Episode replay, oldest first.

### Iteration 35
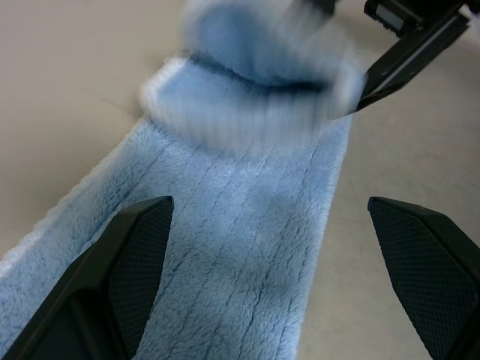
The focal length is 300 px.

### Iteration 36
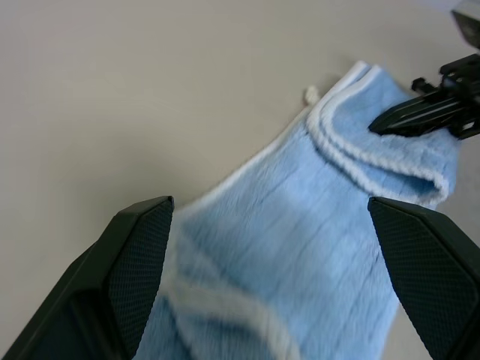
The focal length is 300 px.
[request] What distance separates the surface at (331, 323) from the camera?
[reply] 15.0 centimeters.
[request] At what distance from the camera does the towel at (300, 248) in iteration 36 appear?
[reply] 17.0 centimeters.
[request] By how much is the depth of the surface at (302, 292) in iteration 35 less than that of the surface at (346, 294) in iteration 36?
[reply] 3.2 centimeters.
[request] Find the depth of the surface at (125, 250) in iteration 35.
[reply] 6.5 centimeters.
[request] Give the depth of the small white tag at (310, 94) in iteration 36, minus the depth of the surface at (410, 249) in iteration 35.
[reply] 17.5 centimeters.
